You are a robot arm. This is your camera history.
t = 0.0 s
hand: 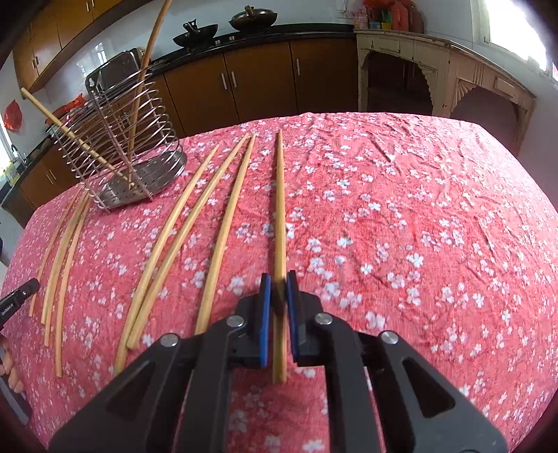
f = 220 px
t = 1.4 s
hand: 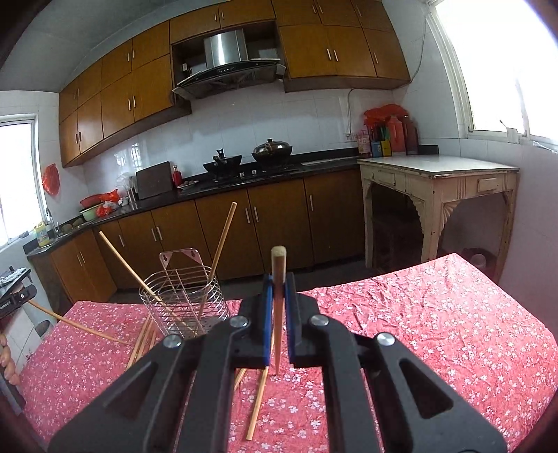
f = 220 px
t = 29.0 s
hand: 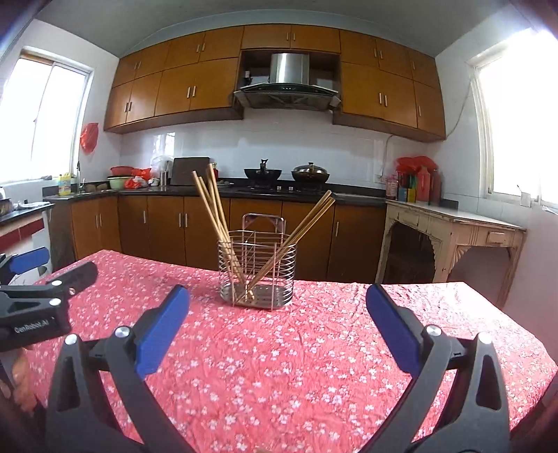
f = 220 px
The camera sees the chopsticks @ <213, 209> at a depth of 39.4 cm.
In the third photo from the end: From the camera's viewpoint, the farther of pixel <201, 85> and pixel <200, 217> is pixel <201, 85>.
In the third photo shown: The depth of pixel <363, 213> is 147.0 cm.
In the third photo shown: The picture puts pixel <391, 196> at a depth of 186.3 cm.
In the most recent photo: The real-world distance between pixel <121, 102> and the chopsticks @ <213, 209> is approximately 234.7 cm.
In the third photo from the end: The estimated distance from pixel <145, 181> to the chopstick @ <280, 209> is 17.4 cm.
